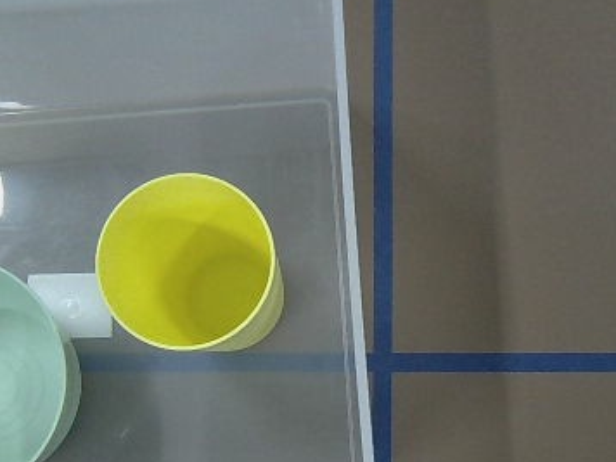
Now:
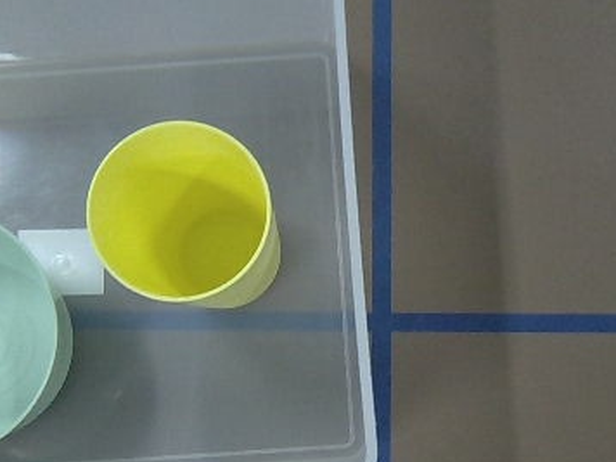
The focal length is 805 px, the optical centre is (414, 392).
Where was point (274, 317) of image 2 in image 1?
[277, 358]
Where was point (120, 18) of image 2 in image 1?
[126, 67]
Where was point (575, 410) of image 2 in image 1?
[574, 448]
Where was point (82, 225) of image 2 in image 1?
[90, 270]
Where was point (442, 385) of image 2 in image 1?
[442, 423]
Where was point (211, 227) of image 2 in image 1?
[216, 271]
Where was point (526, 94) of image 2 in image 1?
[524, 138]
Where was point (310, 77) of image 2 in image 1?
[312, 123]
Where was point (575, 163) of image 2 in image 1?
[572, 205]
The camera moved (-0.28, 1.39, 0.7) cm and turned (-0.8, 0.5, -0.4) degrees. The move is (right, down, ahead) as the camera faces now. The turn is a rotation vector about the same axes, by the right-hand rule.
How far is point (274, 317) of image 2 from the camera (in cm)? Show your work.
Match in image 1: (277, 358)
Lens distortion: small
With the camera's turn undone = (277, 358) rotated by (0.8, -0.5, 0.4) degrees = (270, 346)
Parallax in y = 346 − 317 = 29 px
Pixels from centre = 346 − 392 = -46 px
Depth = (focal length × move down − pixels from centre × move ahead) ÷ parallax = (805 × 1.39 − (-46) × 0.7) ÷ 29 = (1118.95 − (-32.2)) ÷ 29 = 1151.15 ÷ 29 = 39.7 cm
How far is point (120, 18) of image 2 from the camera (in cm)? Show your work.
Match in image 1: (126, 67)
Lens distortion: small
With the camera's turn undone = (126, 67) rotated by (0.8, -0.5, 0.4) degrees = (119, 51)
Parallax in y = 51 − 18 = 33 px
Pixels from centre = 51 − 392 = -341 px
Depth = (focal length × move down − pixels from centre × move ahead) ÷ parallax = (805 × 1.39 − (-341) × 0.7) ÷ 33 = (1118.95 − (-238.7)) ÷ 33 = 1357.65 ÷ 33 = 41.1 cm
